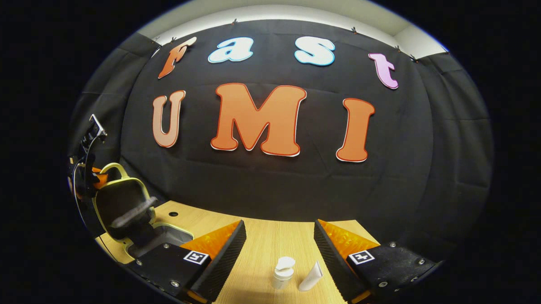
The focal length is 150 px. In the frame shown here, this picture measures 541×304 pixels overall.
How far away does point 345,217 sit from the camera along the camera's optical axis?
612 millimetres

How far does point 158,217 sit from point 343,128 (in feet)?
3.16

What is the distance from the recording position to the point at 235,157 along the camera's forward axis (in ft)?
1.90

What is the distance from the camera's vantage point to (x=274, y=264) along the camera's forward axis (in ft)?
1.14

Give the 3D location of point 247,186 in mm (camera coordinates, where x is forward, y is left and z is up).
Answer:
(599, 95, -163)

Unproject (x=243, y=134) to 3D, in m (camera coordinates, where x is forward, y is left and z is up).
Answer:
(0.550, 0.100, 0.078)

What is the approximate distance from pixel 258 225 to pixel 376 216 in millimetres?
657

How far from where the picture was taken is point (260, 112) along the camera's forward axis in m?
0.54

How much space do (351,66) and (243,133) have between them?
0.57m

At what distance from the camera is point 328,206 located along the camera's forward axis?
0.60 m

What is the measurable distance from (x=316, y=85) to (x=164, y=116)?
68.8cm

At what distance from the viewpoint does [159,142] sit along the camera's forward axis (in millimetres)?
572

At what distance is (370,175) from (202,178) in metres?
0.76

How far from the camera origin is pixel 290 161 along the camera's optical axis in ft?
1.87

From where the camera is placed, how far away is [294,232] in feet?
1.83

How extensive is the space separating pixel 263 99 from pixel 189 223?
2.205ft

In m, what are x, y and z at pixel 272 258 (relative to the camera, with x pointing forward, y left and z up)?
(0.381, -0.004, -0.404)

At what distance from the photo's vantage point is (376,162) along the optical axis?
0.55 meters
